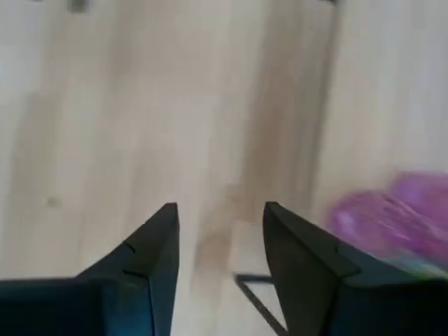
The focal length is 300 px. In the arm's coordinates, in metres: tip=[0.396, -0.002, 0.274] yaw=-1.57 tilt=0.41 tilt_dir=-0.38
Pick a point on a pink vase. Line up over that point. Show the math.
Pink vase: at (413, 224)
Where the gripper would land: (161, 186)
Gap right in the image ≈ 0.202 m
Gap up in the image ≈ -0.026 m
Image right, in the arm's axes = (cos(yaw), sin(yaw)) = (cos(-1.57), sin(-1.57)) = (0.001, -1.000)
Image up, in the arm's axes = (-sin(yaw), cos(yaw)) = (1.000, 0.001)
Move = gap right × image right + gap up × image up = 0.202 × (0.001, -1.000) + (-0.026) × (1.000, 0.001) = (-0.026, -0.202) m
New position = tip + move = (0.396, -0.002) + (-0.026, -0.202) = (0.370, -0.204) m
Distance to move = √((-0.026)² + (-0.202)²) = 0.204 m
Lined up to begin with (within 0.02 m)? 0.204 ≥ 0.02, so no
